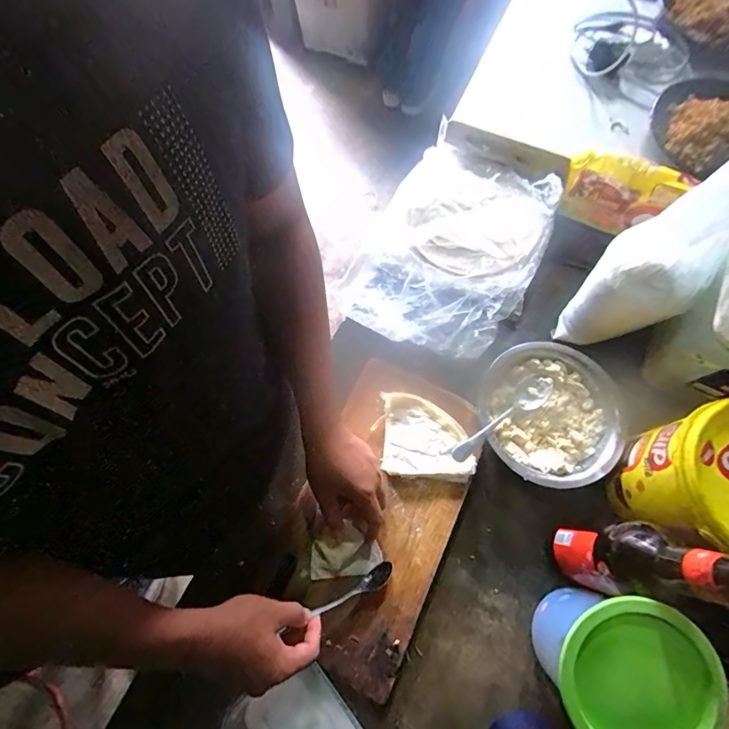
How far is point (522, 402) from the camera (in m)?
0.497
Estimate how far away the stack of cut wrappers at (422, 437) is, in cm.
52.0
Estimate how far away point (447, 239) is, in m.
0.604
